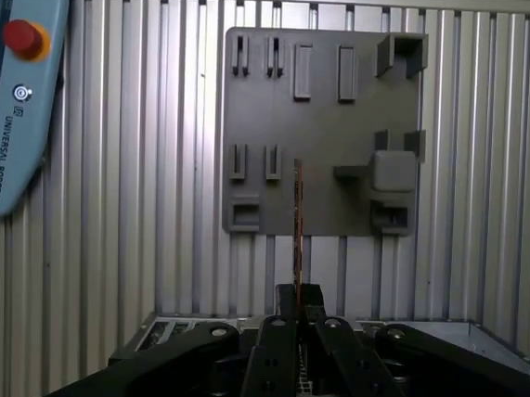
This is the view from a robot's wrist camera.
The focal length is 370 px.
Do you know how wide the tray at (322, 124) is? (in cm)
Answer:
20.2 cm.
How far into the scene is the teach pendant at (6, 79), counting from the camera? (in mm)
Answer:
347 mm.
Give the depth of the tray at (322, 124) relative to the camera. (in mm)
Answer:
387 mm.
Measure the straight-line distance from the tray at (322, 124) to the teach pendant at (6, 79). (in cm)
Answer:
31.2 cm.
